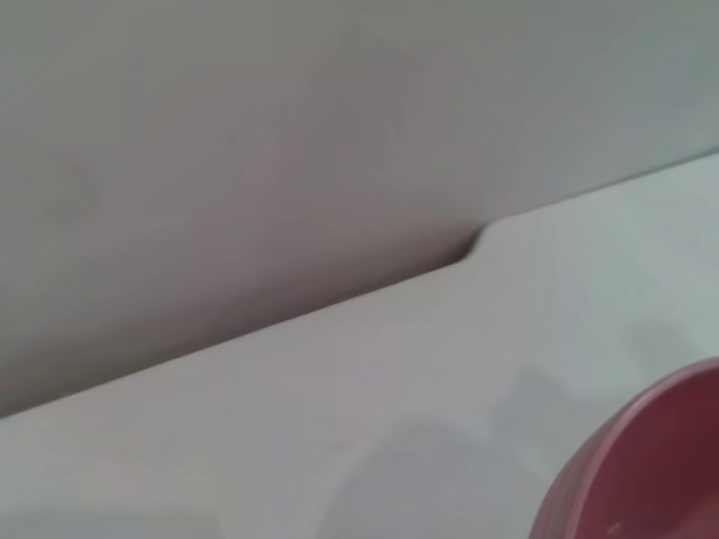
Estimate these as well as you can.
I want to know how far the point at <467, 320> is from the camera. I need it in inches. Answer in a sentence.
The camera is 16.1 inches from the point at <467, 320>.

I need to know which is nearer the camera, the point at <142, 389> or the point at <513, 289>. Tell me briefly.
Should be the point at <142, 389>.

is the camera less than 20 inches away from the point at <325, 177>
Write 1 for yes and 0 for no.
1

does the point at <449, 446> sit closer to the lens than the point at <207, 39> does
Write 1 for yes and 0 for no.
0

Distance of the point at <325, 177> relative to the point at <467, 320>? I need it in inches. Tell me briefly.
Around 5.0 inches, point to point.

Camera-to-point at <275, 494> range? I need it in inches. Tell me briefly.
Around 11.9 inches.

